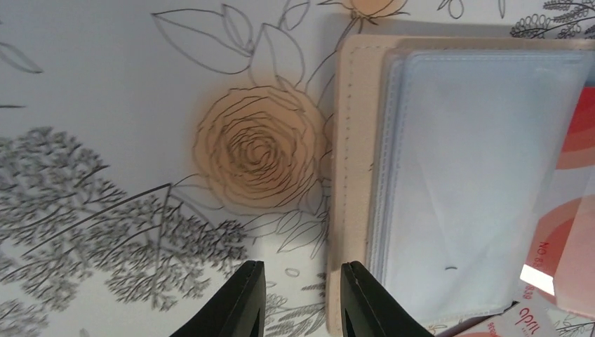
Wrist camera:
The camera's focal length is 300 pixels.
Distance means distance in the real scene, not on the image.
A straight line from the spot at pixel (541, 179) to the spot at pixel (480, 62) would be 0.049 m long.
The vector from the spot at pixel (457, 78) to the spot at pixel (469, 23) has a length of 0.019 m.
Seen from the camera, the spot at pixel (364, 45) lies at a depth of 0.085 m.
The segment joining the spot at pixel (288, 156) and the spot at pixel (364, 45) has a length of 0.039 m.
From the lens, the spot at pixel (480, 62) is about 0.084 m away.
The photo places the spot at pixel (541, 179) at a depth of 0.102 m.
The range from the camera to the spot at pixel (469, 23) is 0.089 m.
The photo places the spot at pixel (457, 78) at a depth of 0.084 m.
